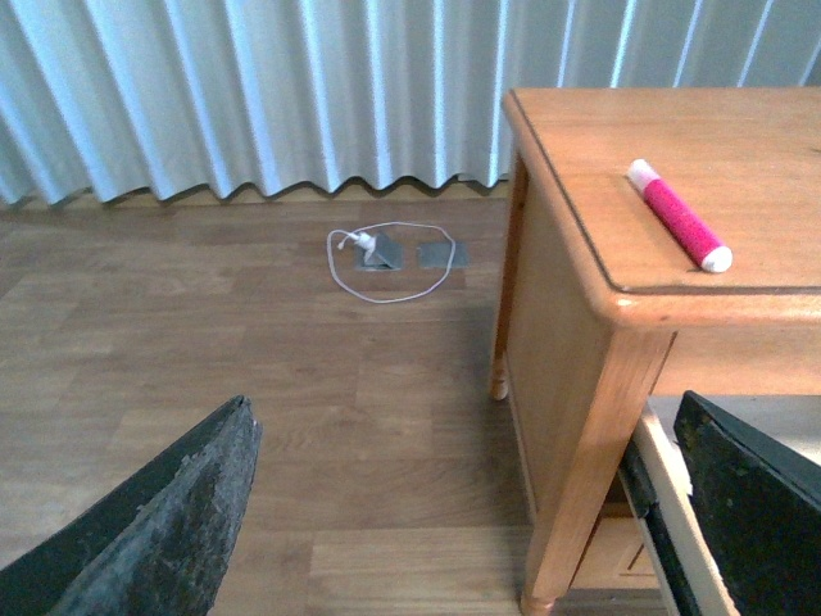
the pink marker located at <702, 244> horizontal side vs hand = right
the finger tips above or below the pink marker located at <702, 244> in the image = below
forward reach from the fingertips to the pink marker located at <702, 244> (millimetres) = 199
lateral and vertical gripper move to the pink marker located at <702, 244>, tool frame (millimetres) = right: 161; down: 46
